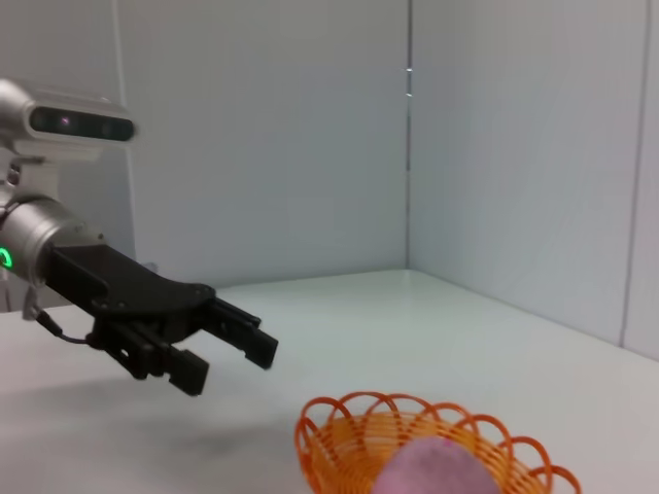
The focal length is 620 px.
Along the viewing direction, how far away is point column 178, row 101 in cm? A rough figure will do. -> 80 cm
Let me check the distance from the basket located at column 340, row 437 to point column 195, row 155. I need it in cm. A rough figure will do. -> 53 cm
hey which is further back, point column 419, row 178 or point column 222, row 380 -> point column 419, row 178
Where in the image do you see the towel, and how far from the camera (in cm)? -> towel not found
